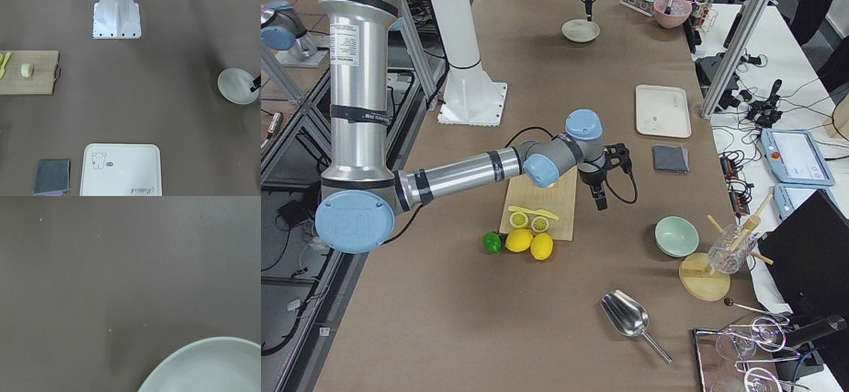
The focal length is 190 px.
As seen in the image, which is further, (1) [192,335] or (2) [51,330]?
(1) [192,335]

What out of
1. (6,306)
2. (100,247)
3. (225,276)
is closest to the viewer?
(6,306)

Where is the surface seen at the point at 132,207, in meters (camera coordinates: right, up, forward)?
(0.002, 0.101, 0.219)

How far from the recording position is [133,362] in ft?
0.622

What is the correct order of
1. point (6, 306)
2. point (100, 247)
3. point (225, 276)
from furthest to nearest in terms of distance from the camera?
point (225, 276) → point (100, 247) → point (6, 306)

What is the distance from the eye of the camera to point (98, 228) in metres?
0.206

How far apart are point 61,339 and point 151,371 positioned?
95mm

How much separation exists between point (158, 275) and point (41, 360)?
14.4 centimetres

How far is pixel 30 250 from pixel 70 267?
0.042m

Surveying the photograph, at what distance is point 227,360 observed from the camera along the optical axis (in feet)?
0.665

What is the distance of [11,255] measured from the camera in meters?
0.184

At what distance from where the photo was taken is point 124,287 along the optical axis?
20.1 centimetres

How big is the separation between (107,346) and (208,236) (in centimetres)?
17.6

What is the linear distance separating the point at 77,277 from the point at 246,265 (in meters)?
0.203

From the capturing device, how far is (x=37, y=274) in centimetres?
18.6

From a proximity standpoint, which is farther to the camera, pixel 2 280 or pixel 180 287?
pixel 180 287

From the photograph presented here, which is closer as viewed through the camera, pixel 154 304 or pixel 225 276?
pixel 154 304

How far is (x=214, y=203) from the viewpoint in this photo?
24.3 cm

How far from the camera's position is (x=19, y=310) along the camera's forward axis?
0.177 m

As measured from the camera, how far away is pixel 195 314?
21.2cm

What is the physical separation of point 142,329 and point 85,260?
0.303 ft

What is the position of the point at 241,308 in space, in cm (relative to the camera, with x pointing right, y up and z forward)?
(13.1, -1.6, 22.5)

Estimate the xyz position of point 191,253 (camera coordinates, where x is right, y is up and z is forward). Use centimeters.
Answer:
(7.2, 5.0, 22.3)
